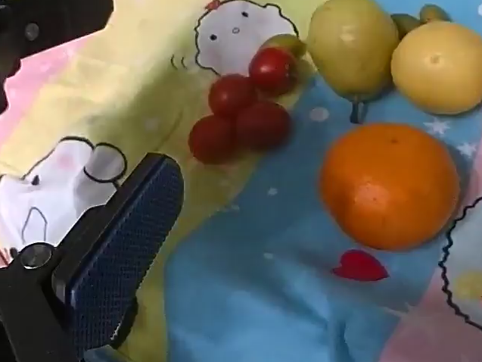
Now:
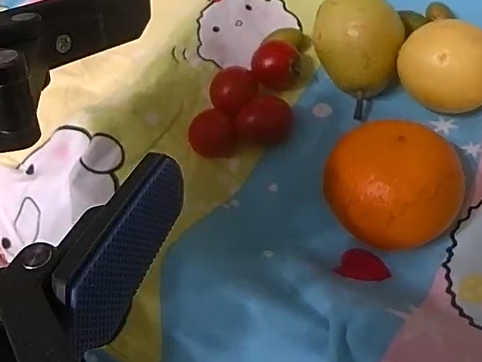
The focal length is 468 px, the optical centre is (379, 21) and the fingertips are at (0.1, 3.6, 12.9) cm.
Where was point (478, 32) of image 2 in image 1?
[471, 34]
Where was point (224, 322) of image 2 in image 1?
[226, 322]
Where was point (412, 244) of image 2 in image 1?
[408, 244]
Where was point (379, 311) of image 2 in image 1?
[376, 310]
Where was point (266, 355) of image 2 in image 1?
[267, 354]
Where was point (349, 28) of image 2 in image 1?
[343, 33]
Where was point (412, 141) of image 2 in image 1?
[405, 144]
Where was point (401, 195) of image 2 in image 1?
[396, 195]
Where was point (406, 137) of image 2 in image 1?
[400, 139]
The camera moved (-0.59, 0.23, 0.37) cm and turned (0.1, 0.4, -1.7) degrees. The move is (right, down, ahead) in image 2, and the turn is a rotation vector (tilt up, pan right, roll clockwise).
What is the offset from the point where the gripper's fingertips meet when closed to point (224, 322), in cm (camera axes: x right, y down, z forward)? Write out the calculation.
In image 1: (226, 322)
Lens distortion: too large to triangulate
Estimated depth ≈ 16.6 cm
Right of the camera ≈ -6.8 cm
Down from the camera ≈ 13.2 cm
From the fingertips = (right, down, depth) - fingertips = (-6.8, 13.2, 16.6) - (0.1, 3.6, 12.9) = (-6.9, 9.6, 3.7) cm
Between the fingers? no
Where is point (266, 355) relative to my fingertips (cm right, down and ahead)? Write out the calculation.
In image 1: (267, 354)
Lens distortion: too large to triangulate
Estimated depth ≈ 15.6 cm
Right of the camera ≈ -4.7 cm
Down from the camera ≈ 14.1 cm
From the fingertips = (right, down, depth) - fingertips = (-4.7, 14.1, 15.6) - (0.1, 3.6, 12.9) = (-4.8, 10.5, 2.7) cm
Between the fingers? no
